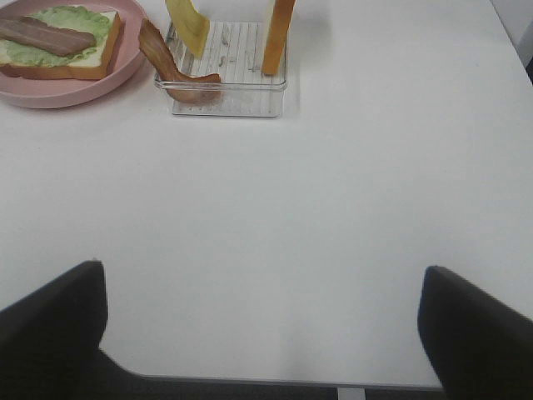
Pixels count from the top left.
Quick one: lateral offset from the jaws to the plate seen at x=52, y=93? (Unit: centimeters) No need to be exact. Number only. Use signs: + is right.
-23

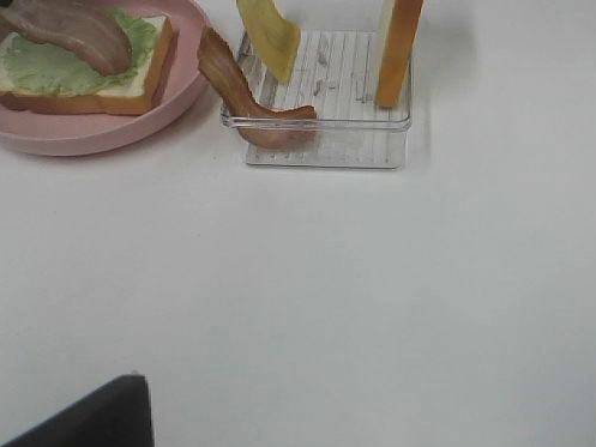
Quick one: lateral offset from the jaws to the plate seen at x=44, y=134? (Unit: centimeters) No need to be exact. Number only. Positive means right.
-25

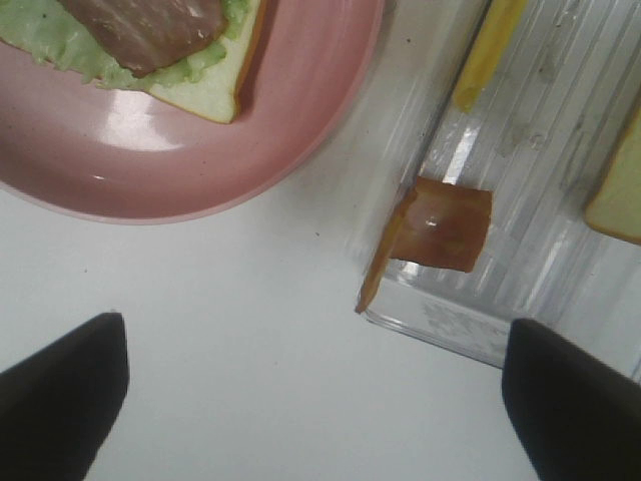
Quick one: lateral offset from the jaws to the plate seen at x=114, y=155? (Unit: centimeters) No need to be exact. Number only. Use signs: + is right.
-9

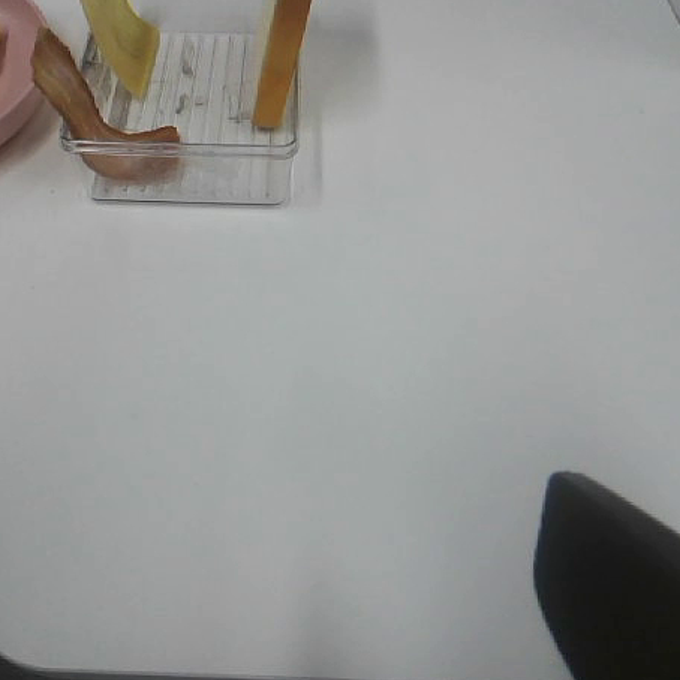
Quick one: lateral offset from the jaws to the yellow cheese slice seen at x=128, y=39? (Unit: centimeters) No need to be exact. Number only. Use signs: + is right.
-8

